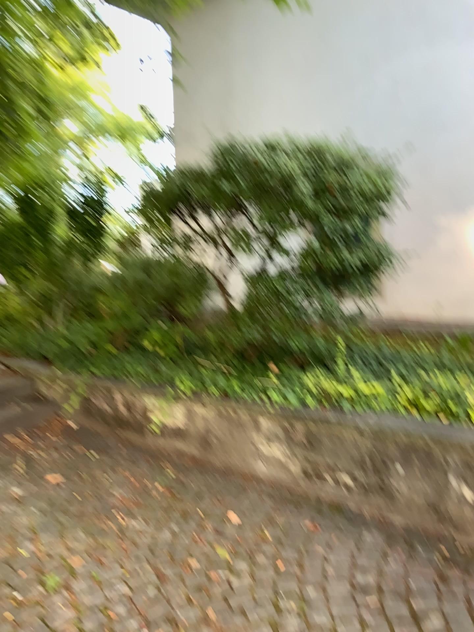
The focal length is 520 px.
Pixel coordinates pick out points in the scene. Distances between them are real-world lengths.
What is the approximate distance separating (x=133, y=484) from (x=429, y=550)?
162cm

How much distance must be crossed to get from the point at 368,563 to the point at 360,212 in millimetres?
1705

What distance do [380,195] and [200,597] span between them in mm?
2156

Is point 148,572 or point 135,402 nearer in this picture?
point 148,572

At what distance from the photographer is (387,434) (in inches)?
95.8

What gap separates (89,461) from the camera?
336 cm

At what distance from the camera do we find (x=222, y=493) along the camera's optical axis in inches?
113

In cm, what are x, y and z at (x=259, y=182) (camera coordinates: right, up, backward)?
(13, 72, -300)

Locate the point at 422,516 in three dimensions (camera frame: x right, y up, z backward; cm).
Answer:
(83, -93, -235)

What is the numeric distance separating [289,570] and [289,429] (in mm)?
819

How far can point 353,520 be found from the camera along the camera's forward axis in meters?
2.50

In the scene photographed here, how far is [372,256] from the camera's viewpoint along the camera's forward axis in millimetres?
2859

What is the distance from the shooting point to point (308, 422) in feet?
9.07

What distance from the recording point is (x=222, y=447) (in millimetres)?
3189

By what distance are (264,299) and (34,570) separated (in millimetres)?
1837

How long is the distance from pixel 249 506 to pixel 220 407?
69 cm

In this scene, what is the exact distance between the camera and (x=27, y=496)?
113 inches

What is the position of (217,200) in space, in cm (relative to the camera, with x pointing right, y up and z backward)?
(-12, 68, -328)

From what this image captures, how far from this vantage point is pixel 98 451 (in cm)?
352
